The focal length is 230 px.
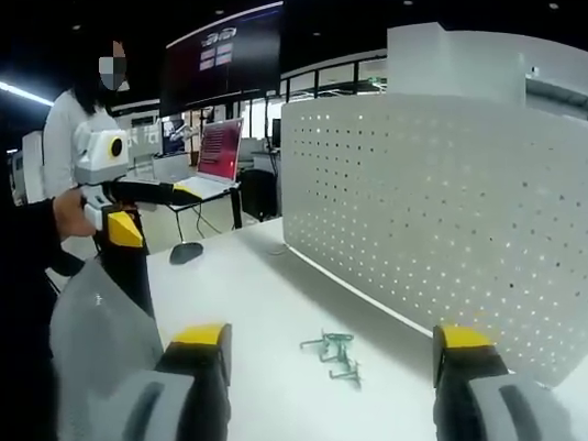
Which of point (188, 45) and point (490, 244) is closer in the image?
point (490, 244)

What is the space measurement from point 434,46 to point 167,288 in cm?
316.7

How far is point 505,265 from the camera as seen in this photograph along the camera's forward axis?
0.195 metres

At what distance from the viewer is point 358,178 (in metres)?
0.370

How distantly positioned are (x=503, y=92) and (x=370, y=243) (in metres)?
2.648

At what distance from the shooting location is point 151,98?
14.721 feet

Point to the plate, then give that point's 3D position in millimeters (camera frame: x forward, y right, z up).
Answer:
(468, 234), at (234, 220, -19)

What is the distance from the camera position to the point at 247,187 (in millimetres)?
2916

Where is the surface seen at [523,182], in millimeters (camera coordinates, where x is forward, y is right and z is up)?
(159, 250, 43)

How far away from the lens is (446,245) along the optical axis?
10.42 inches

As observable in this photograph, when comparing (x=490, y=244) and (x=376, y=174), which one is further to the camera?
(x=376, y=174)

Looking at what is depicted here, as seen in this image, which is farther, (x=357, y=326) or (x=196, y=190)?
(x=196, y=190)

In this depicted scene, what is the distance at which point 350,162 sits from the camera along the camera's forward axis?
0.377 m

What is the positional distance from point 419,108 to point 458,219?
0.515 ft

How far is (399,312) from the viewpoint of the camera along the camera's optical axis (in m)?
0.359

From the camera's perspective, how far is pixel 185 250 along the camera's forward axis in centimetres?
58.3

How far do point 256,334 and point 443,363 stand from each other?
340mm

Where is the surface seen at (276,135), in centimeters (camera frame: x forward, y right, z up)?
(276.5, -23.9, 104.9)
